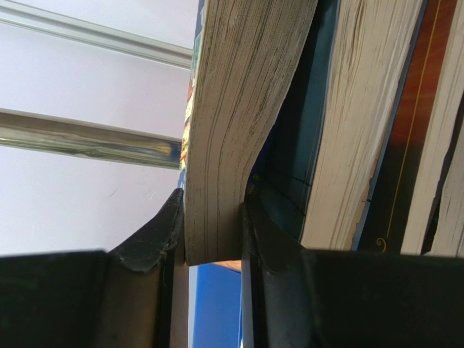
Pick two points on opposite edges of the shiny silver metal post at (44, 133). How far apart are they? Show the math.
Actual span ≈ 2.5 cm
Opposite edges: (42, 151), (47, 116)
Apparent span = √((47 - 42)² + (151 - 116)²) = 35 px
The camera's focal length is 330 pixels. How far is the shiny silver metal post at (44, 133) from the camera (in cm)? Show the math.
Depth = focal length × actual span / apparent span = 330 × 2.5 / 35 = 23.6 cm
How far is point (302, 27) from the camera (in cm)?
12.0
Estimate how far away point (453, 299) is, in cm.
3.1
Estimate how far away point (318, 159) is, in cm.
12.0
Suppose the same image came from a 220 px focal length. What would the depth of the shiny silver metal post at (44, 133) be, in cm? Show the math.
Depth = focal length × actual span / apparent span = 220 × 2.5 / 35 = 15.7 cm
